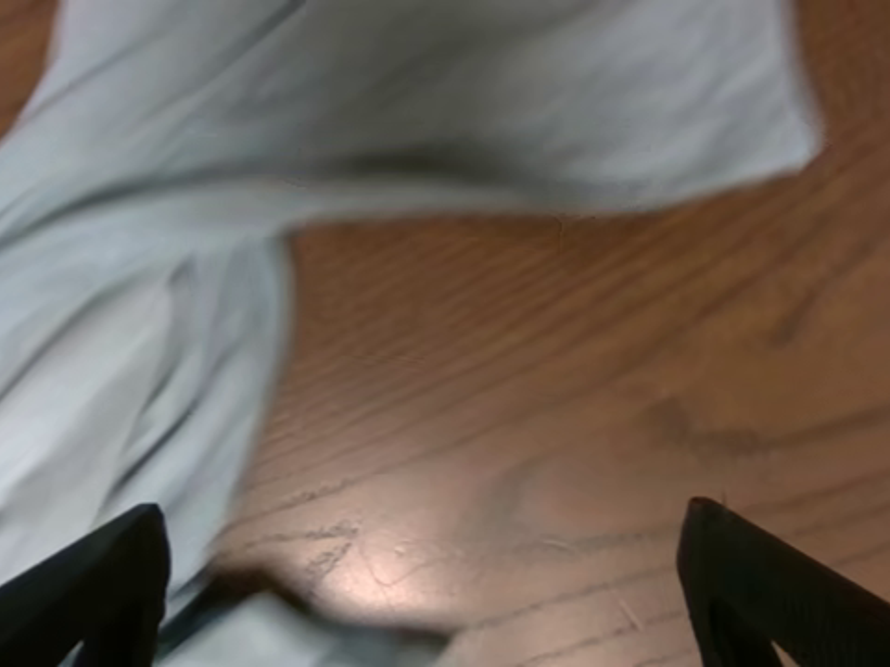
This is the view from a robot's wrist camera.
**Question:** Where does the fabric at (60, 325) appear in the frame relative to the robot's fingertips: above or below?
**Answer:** above

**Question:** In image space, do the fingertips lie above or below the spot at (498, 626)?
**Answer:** above

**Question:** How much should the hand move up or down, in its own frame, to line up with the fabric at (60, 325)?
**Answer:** down: 0.8 in

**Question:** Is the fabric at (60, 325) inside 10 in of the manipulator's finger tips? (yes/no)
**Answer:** yes

